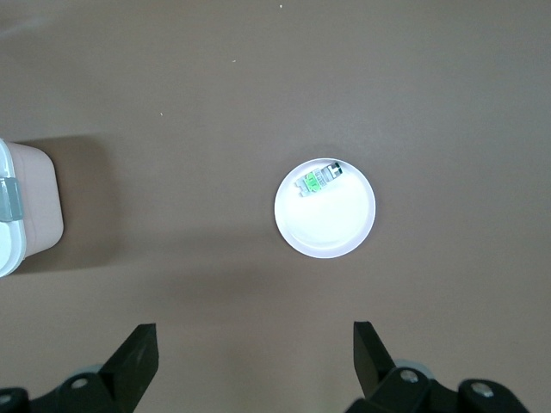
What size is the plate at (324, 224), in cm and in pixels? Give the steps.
Real size ≈ 18.4 cm
Opposite edges: (325, 158), (325, 257)
Size in the image = 257 - 158 = 99 px
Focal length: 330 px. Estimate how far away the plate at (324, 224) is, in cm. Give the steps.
Distance = focal length × real size / size in the image = 330 × 18.4 / 99 = 61.3 cm
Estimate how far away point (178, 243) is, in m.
0.647
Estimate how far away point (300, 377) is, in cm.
66.2
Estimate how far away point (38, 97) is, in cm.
63.2
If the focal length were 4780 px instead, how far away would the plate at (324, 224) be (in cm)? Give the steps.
Distance = focal length × real size / size in the image = 4780 × 18.4 / 99 = 888.4 cm
